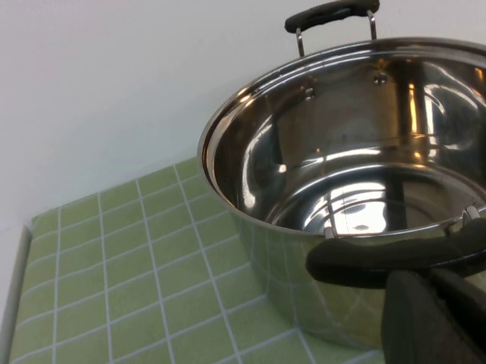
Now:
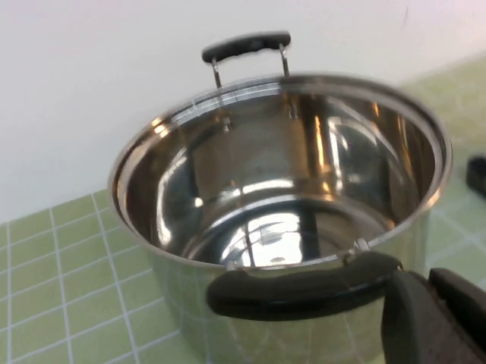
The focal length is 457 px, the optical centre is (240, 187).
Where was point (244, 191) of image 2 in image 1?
[328, 158]
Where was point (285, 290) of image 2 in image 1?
[391, 258]
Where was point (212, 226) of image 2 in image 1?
[295, 193]
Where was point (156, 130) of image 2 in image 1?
[241, 100]
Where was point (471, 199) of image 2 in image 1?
out of view
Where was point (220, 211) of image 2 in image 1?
[303, 179]
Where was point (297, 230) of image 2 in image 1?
[381, 199]
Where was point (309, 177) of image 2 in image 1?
[399, 144]
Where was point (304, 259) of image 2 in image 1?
[392, 228]
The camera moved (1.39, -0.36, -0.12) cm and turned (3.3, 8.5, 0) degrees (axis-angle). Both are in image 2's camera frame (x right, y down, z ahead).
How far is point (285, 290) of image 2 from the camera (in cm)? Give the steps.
Match in image 1: (391, 258)
Lens distortion: small
With the camera's turn undone = (391, 258) rotated by (-3.3, -8.5, 0) degrees = (320, 282)
Shift in x = 320 - 285 = 35 px
Pixels from centre = 320 - 240 = 80 px
Depth = (focal length * move right - pixels from centre * move ahead) / shift = (457 * 1.39 - 80 * (-0.12)) / 35 = (635.23 - (-9.6)) / 35 = 644.83 / 35 = 18.4 cm
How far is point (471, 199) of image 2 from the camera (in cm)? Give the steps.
Match in image 1: out of view, so can't triangulate
Depth by eye ≈ 45.4 cm
